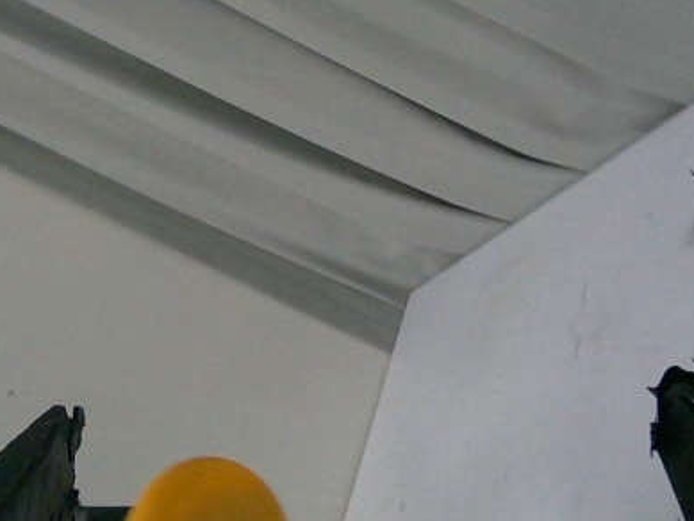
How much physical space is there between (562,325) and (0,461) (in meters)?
0.617

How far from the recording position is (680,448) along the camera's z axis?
0.098m

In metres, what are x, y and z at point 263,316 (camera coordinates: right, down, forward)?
(-0.113, 0.075, 0.946)

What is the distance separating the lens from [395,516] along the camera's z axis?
78.1 cm

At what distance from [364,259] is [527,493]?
1.415ft

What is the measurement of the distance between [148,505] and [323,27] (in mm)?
512

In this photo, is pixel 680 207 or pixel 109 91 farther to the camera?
pixel 109 91

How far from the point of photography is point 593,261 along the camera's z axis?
0.651 metres

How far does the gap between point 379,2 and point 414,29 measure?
38 mm

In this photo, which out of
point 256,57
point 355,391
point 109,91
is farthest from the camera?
point 355,391

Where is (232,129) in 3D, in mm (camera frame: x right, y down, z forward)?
(-121, -138, 741)

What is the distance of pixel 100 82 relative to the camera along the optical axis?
715mm

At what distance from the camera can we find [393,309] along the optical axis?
103.0 centimetres

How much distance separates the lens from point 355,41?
59.7 cm

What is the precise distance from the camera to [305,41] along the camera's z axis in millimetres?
605

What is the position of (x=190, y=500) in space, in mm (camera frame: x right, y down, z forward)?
(-31, 48, 139)

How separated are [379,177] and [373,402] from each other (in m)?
0.338

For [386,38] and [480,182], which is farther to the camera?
[480,182]

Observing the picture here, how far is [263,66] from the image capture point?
64.2 cm

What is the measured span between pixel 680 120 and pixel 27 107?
0.689 m

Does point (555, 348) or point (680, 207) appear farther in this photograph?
point (555, 348)

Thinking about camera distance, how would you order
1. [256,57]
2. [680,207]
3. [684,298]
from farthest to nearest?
[256,57]
[680,207]
[684,298]

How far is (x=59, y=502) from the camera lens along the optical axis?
90 millimetres
